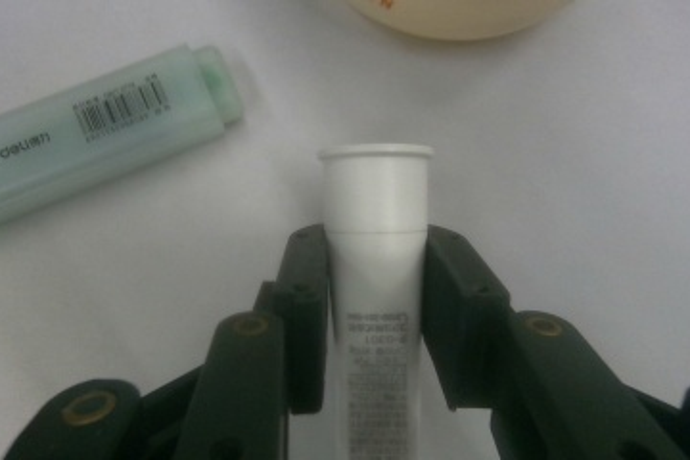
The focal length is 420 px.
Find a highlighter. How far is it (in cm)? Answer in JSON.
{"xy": [69, 140], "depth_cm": 10.3}
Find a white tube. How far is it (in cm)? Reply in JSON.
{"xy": [374, 194], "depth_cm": 7.2}
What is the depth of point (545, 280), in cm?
12.2
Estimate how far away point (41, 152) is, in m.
0.10
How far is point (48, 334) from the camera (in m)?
0.11
